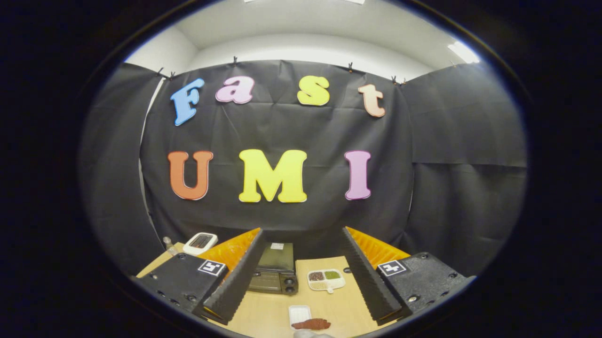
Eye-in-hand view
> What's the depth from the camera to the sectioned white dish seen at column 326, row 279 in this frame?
Around 49.8 cm
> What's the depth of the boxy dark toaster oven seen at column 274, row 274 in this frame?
Around 35.8 cm
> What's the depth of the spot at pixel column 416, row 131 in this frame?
Around 76.3 cm
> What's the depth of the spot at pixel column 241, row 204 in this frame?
Around 72.6 cm
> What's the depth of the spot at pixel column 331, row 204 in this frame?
Around 78.6 cm
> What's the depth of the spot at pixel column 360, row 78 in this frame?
Around 80.9 cm
